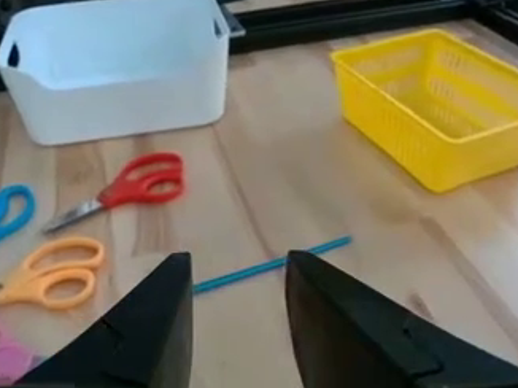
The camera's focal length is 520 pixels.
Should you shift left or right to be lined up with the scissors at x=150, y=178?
Left

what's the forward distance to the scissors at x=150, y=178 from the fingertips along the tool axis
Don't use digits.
Two hundred eighty-nine millimetres

